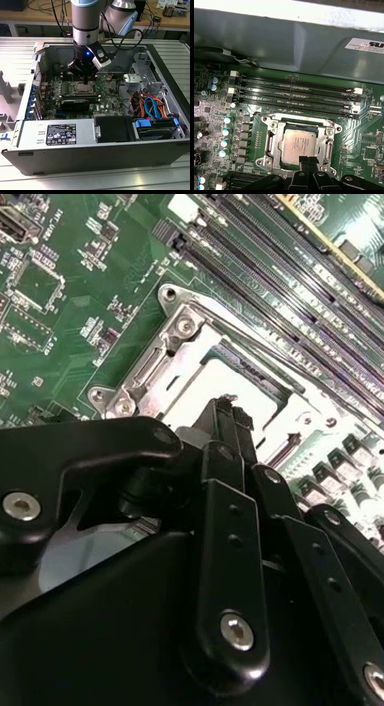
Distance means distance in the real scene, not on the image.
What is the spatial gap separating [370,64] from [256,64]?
0.427 ft

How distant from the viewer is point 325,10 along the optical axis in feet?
0.167

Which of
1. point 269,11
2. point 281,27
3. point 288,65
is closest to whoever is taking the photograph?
point 269,11

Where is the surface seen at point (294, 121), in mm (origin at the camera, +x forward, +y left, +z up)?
(196, -7, -33)

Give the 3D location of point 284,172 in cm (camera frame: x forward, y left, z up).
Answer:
(19.2, 0.6, -9.6)

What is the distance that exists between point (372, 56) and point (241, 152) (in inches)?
6.86

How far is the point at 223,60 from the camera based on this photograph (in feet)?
0.631

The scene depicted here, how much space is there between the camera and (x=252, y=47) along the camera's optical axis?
0.459ft

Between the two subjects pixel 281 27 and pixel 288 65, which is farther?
pixel 288 65

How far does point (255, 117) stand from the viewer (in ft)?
0.656

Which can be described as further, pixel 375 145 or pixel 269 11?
pixel 375 145

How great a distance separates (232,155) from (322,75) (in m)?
0.153

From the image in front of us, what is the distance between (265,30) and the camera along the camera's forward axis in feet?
0.332

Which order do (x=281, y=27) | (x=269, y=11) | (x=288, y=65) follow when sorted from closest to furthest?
(x=269, y=11) → (x=281, y=27) → (x=288, y=65)

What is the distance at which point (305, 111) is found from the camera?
0.197 m

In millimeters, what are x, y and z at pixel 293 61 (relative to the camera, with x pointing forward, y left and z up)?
(168, -5, 36)

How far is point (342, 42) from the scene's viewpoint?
0.091m

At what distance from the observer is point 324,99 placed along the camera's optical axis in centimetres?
19.6

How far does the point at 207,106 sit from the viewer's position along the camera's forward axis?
203mm

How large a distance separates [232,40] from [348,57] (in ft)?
0.303

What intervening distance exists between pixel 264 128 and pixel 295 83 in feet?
0.222

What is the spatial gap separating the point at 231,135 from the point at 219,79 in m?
0.072

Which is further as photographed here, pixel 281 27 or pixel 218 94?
pixel 218 94
